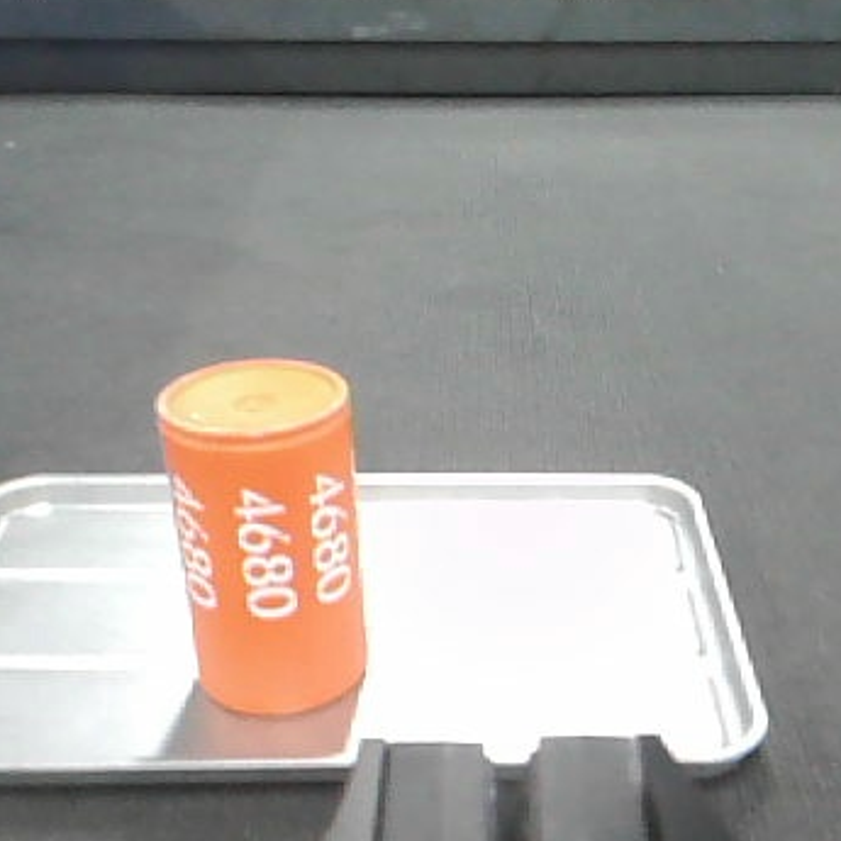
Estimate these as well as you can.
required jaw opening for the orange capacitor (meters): 0.043
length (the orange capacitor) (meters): 0.090
